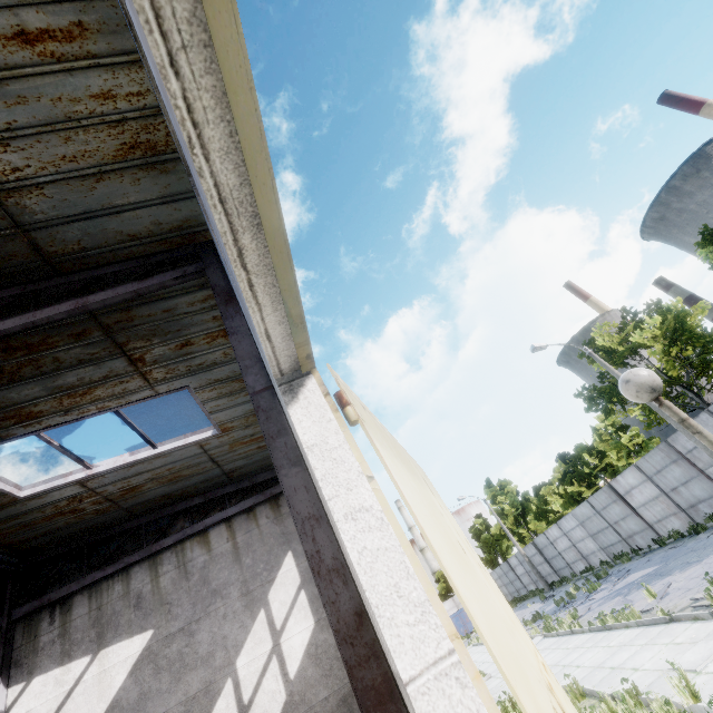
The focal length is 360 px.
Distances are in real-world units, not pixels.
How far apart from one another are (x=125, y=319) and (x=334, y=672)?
344 inches

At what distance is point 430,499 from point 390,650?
4.90 ft

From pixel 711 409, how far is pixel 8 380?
23.3 meters

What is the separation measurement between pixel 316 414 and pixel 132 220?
15.1 ft

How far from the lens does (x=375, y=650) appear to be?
2.22 meters

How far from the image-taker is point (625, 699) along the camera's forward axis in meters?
5.82

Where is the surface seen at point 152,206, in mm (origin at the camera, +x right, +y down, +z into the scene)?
(-2722, -1995, 4746)

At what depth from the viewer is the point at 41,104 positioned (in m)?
3.71

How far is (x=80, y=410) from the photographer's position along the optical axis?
6.80m

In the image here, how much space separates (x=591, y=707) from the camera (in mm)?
6332

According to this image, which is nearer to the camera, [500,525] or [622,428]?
[622,428]

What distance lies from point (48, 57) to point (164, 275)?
2316mm

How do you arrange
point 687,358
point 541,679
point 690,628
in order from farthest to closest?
point 687,358, point 690,628, point 541,679

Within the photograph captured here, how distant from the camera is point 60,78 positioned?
363cm

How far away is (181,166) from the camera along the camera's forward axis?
4535mm

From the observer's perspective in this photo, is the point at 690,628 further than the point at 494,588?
Yes

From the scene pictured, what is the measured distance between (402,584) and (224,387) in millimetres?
7064

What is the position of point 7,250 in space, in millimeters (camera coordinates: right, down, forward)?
(-4439, -1352, 4531)

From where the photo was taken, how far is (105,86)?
12.4 feet

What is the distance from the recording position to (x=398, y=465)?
2.11 m

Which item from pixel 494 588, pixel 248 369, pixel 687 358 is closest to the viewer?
pixel 494 588

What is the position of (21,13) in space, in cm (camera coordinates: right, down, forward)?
(-306, -313, 326)

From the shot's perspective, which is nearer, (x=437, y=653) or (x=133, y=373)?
(x=437, y=653)
